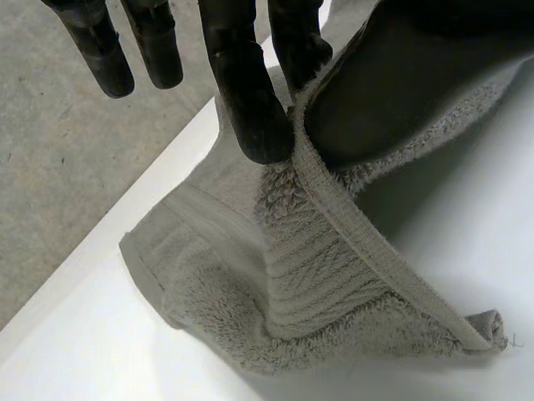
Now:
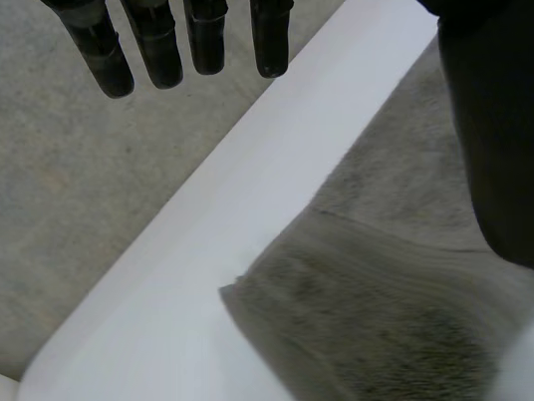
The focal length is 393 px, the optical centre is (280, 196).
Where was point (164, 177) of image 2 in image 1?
[103, 188]
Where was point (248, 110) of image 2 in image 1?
[190, 122]
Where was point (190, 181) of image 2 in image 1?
[130, 191]
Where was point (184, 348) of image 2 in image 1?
[113, 348]
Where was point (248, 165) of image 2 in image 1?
[187, 170]
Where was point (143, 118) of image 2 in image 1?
[80, 128]
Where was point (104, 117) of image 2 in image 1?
[36, 126]
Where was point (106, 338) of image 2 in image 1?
[31, 352]
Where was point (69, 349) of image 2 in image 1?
out of view
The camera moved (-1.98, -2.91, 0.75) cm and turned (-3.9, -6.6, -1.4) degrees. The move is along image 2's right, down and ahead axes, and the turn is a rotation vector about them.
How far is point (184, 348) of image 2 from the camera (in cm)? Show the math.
In image 1: (113, 348)
Lens distortion: small
Corrected for the turn = (113, 348) rotated by (3.9, 6.6, 1.4) degrees = (164, 309)
Shift in y = 309 − 348 = -39 px
Pixels from centre = 309 − 196 = 113 px
Depth = (focal length × move down − pixels from centre × move ahead) / shift = (393 × (-2.91) − 113 × 0.75) / (-39) = (-1143.63 − 84.75) / (-39) = -1228.38 / (-39) = 31.5 cm
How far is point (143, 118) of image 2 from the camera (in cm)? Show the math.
In image 1: (80, 128)
Lens distortion: small
Corrected for the turn = (80, 128) rotated by (3.9, 6.6, 1.4) degrees = (134, 100)
Shift in y = 100 − 118 = -18 px
Pixels from centre = 100 − 196 = -96 px
Depth = (focal length × move down − pixels from centre × move ahead) / shift = (393 × (-2.91) − (-96) × 0.75) / (-18) = (-1143.63 − (-72)) / (-18) = -1071.63 / (-18) = 59.5 cm
